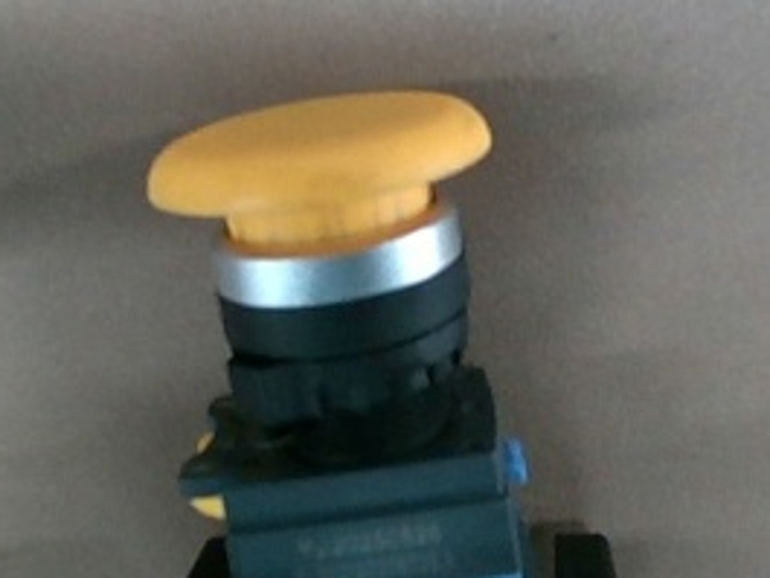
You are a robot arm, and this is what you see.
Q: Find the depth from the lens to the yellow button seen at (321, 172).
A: 0.13 metres
